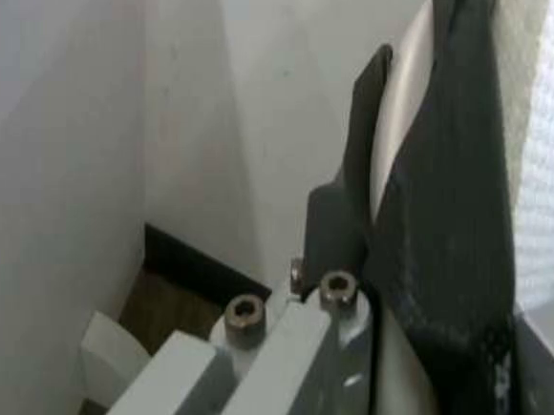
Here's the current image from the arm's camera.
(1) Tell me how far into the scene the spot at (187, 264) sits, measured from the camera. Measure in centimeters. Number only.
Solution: 48.5
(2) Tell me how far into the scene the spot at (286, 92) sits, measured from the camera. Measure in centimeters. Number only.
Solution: 31.0
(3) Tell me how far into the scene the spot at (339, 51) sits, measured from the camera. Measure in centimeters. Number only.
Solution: 27.4
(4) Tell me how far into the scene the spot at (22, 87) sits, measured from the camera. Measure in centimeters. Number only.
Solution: 18.7
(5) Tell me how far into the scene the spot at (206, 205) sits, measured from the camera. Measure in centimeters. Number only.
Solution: 42.1
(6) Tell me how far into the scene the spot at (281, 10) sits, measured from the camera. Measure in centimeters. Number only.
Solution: 27.3
